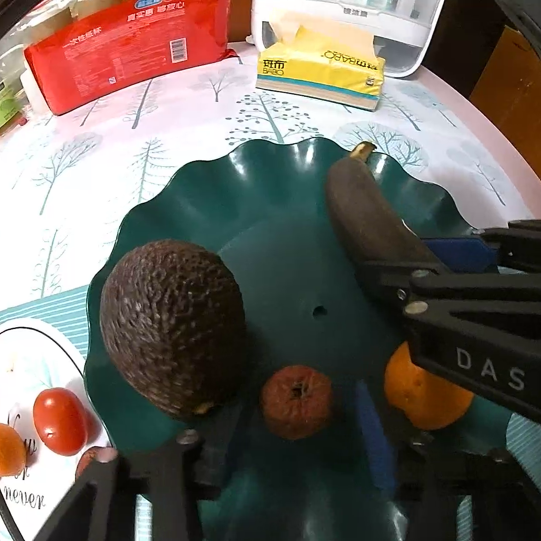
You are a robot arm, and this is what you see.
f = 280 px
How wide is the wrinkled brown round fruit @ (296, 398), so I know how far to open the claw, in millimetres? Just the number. 27
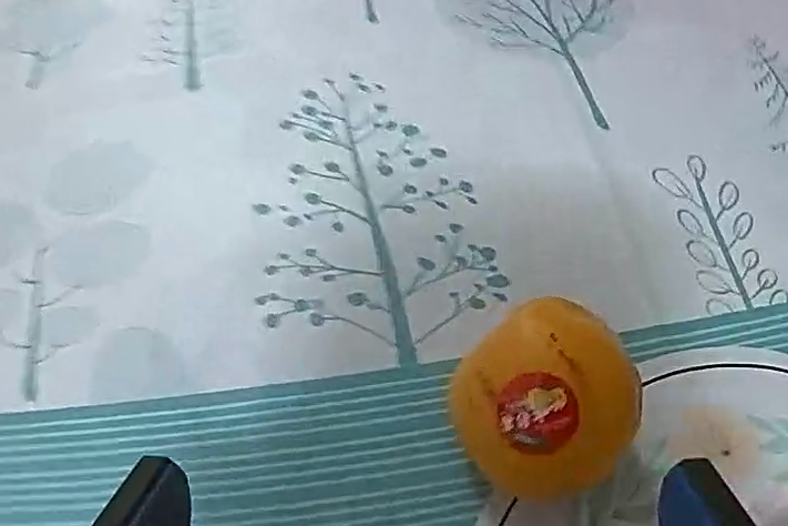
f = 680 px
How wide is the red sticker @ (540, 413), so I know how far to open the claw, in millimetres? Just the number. 20
